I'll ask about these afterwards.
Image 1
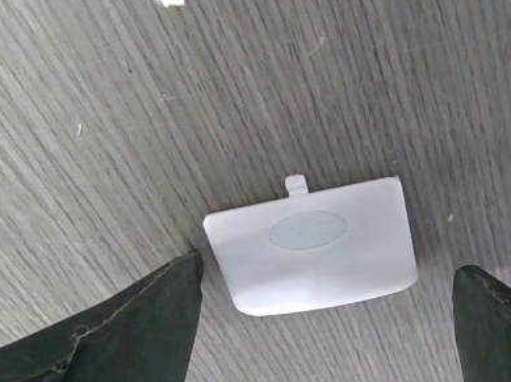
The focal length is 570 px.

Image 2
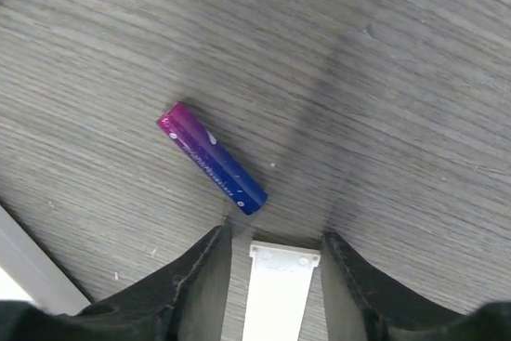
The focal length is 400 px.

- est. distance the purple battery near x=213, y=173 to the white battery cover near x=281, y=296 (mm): 65
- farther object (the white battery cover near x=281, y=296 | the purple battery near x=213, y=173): white battery cover
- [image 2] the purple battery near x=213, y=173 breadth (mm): 10
